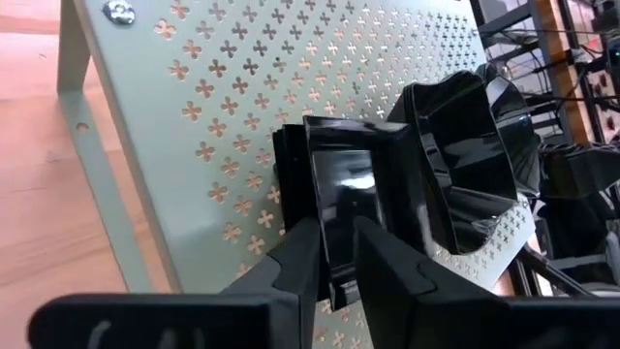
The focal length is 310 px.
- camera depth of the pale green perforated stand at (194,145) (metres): 0.114
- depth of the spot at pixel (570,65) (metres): 1.425
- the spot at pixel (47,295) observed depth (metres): 0.194
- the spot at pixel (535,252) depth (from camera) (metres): 0.565
